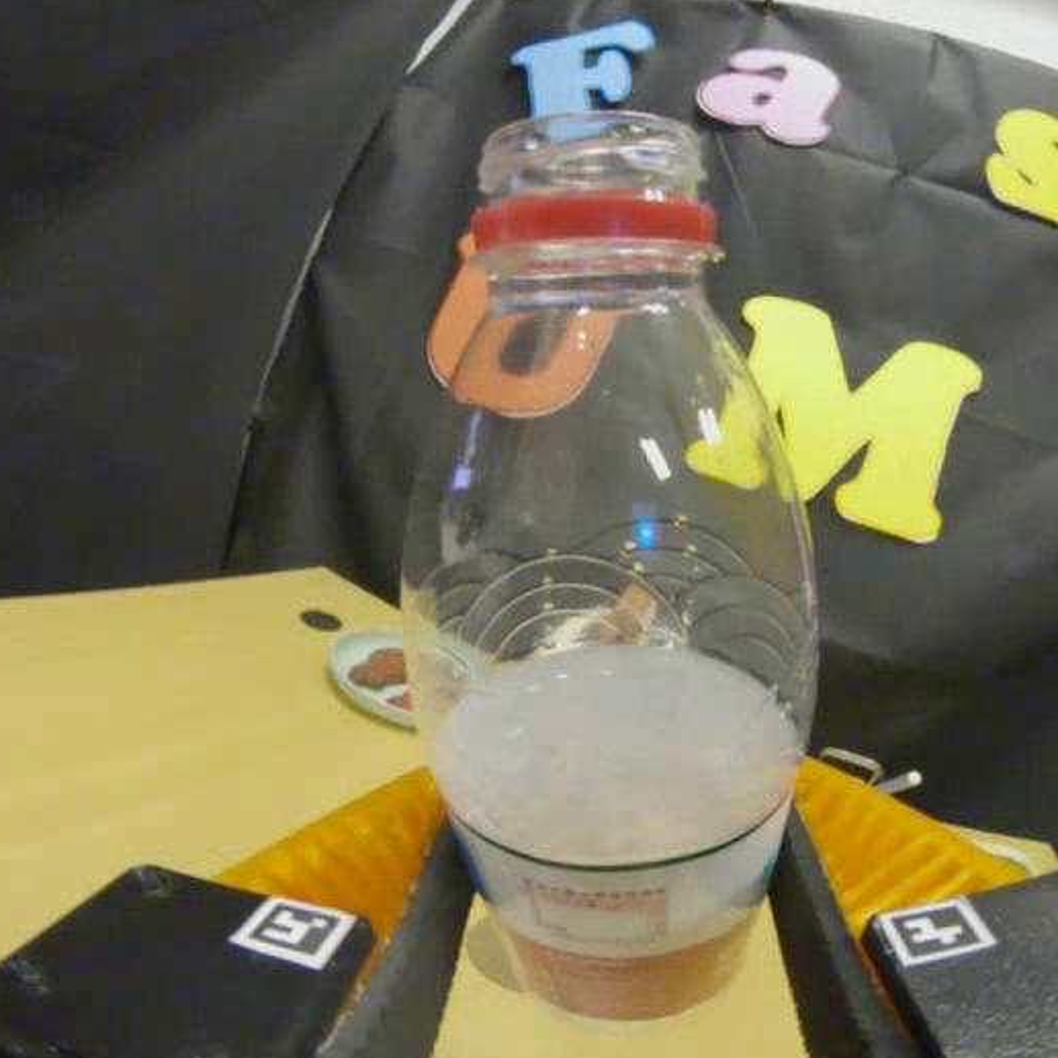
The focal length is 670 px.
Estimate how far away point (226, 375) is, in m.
1.016
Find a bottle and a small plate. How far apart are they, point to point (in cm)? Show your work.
Bottle: at (604, 555), depth ≈ 8.3 cm
Small plate: at (359, 643), depth ≈ 68.4 cm
Offset in the image plane ≈ 33.8 cm
Depth offset = 68.4 - 8.3 = 60.1 cm
Straight-line distance = sqrt(offset in the image plane^2 + depth offset^2) = sqrt(33.8^2 + 60.1^2) = 69.0 cm
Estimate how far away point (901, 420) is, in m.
0.832
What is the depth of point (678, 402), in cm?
8.6
